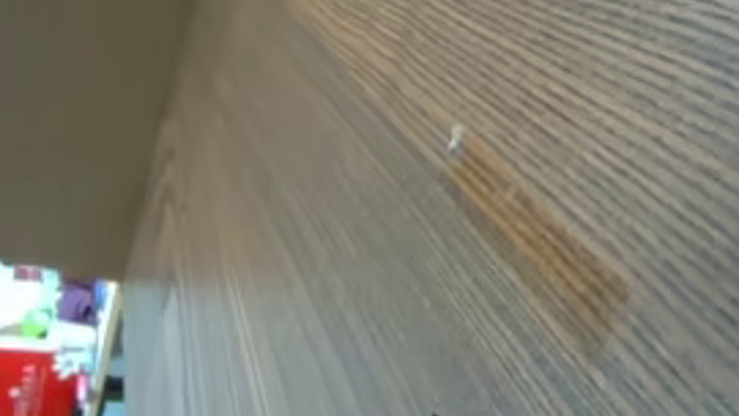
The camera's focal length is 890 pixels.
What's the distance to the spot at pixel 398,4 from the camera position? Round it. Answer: 0.29 m
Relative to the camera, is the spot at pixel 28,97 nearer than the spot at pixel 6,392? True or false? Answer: true
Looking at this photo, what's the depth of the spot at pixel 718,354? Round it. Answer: 0.13 m
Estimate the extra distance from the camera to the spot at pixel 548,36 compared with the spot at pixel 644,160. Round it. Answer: 0.04 m
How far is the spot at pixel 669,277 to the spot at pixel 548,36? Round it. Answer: 0.07 m
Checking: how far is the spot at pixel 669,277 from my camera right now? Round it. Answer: 0.14 m
